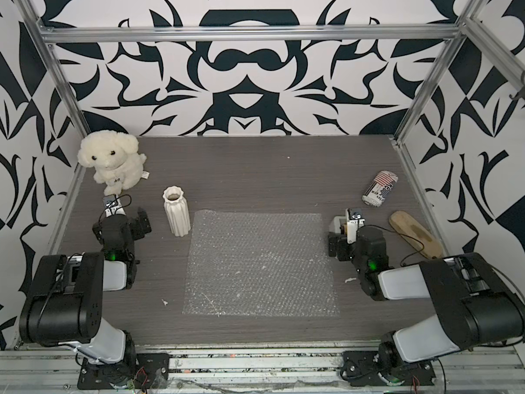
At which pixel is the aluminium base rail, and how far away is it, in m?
(192, 382), 0.742 m
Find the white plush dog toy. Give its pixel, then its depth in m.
(115, 159), 0.948 m
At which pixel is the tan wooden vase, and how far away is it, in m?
(413, 232), 0.949 m
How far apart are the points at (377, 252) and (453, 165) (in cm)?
47.4
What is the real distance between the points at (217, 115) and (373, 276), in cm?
73.8
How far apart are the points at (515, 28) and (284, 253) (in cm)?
78.4
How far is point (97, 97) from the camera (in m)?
1.135
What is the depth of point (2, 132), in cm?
81.9
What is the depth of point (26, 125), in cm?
91.0
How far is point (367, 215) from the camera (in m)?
1.008
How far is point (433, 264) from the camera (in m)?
0.510
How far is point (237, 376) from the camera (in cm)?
75.1
